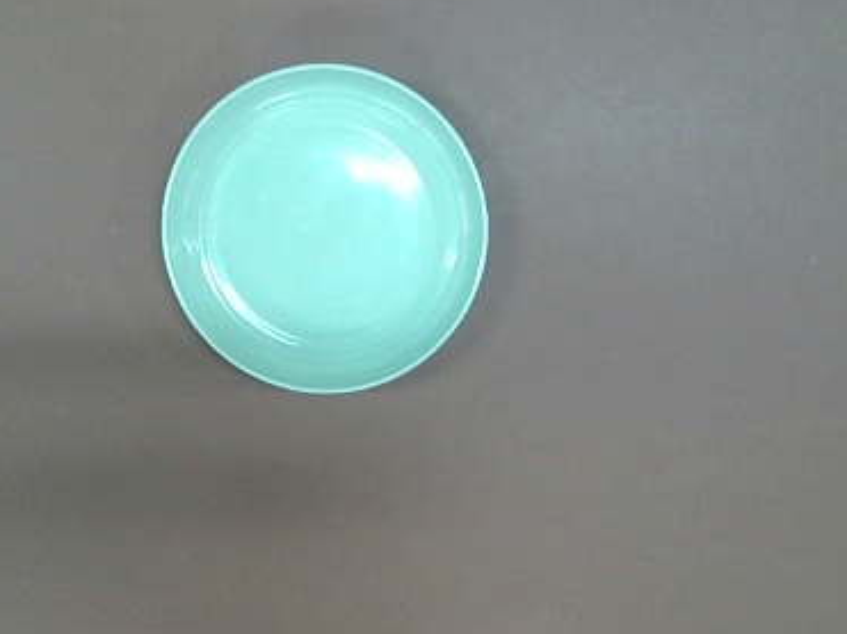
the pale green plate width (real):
0.198m
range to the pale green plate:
0.552m
